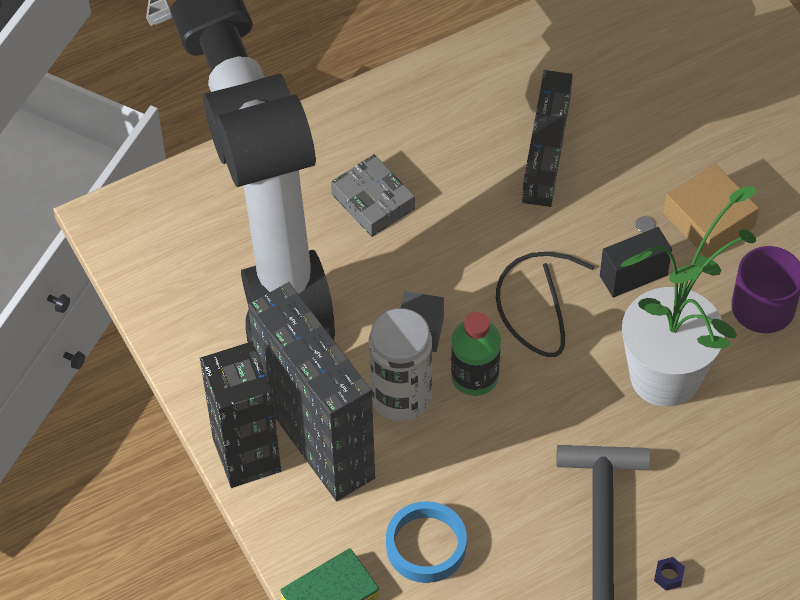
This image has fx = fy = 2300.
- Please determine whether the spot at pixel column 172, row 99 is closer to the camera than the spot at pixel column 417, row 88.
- no
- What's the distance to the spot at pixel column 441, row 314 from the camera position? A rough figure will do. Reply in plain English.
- The camera sees the spot at pixel column 441, row 314 at a depth of 2.9 m.
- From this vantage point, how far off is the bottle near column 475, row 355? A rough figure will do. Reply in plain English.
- The bottle near column 475, row 355 lies at roughly 2.8 m from the camera.
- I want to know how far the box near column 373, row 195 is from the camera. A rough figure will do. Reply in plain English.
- The depth of the box near column 373, row 195 is 3.0 m.
